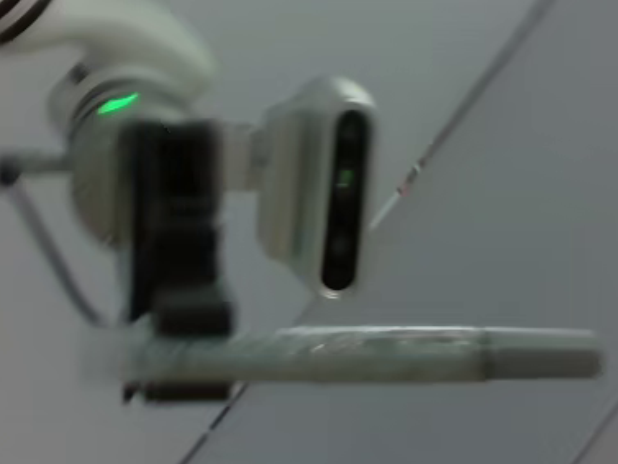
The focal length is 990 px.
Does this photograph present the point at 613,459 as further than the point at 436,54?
No

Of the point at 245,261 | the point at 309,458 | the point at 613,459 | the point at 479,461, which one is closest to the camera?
the point at 613,459

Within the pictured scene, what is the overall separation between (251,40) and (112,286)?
262 millimetres

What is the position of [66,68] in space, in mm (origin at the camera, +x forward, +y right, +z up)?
(862, -209, 142)

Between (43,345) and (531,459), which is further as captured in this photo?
(43,345)

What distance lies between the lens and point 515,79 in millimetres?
983

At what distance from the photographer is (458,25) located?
0.996 meters

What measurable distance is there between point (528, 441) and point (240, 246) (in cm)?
37.4

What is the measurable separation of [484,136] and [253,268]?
25.9 centimetres

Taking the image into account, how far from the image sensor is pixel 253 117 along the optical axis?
3.071 ft

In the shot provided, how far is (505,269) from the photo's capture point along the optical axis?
32.10 inches

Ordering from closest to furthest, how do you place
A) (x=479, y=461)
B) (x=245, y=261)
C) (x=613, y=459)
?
(x=613, y=459) < (x=479, y=461) < (x=245, y=261)

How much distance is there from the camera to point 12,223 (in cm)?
88.2

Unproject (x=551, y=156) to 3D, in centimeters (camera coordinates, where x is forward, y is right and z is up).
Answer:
(86.4, 21.3, 6.6)

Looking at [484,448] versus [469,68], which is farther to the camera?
[469,68]

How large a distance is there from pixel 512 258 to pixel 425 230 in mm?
135

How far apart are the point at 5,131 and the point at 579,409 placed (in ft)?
1.714

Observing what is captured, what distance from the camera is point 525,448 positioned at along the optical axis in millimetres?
681

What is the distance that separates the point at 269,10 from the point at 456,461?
0.445 meters

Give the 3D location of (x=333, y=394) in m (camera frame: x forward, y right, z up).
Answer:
(0.883, 0.022, -0.143)

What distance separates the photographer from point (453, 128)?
3.333ft

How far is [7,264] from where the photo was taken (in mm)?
889

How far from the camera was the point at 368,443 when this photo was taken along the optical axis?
80.6cm
